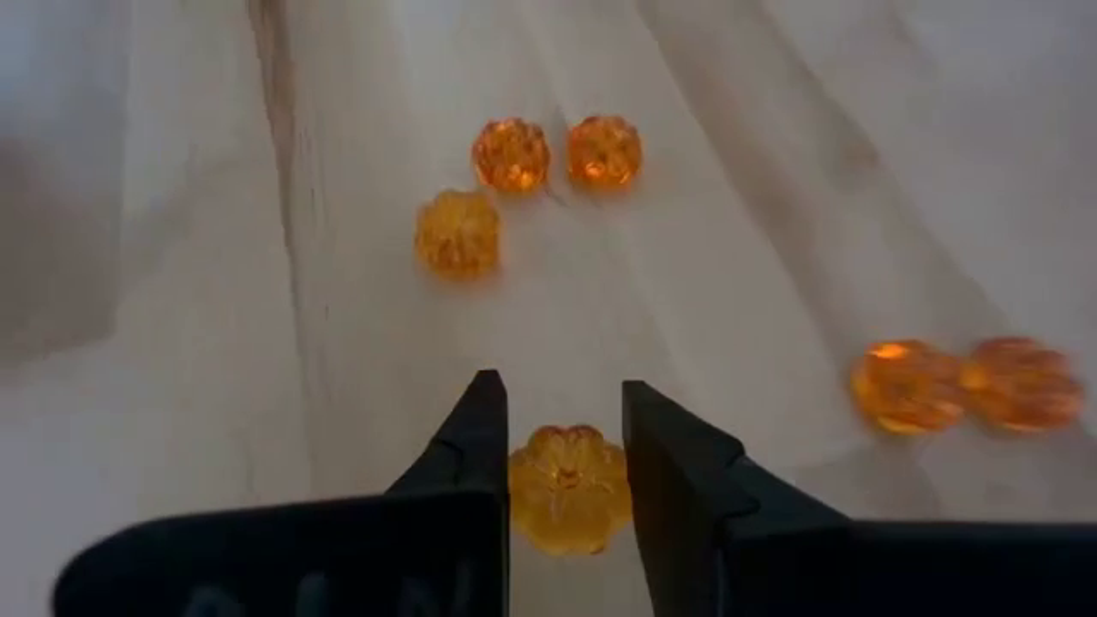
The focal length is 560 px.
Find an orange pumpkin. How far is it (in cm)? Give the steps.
Pixel: (566, 489)
Endpoints: (570, 425), (570, 554)
Apparent size = 554 - 425 = 129 px
Actual size ≈ 2.2 cm
Distance from the camera = focal length · actual size / apparent size = 560 · 2.2 / 129 = 9.6 cm
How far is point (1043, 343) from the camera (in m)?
0.15
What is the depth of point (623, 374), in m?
0.14
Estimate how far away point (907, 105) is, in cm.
18.6
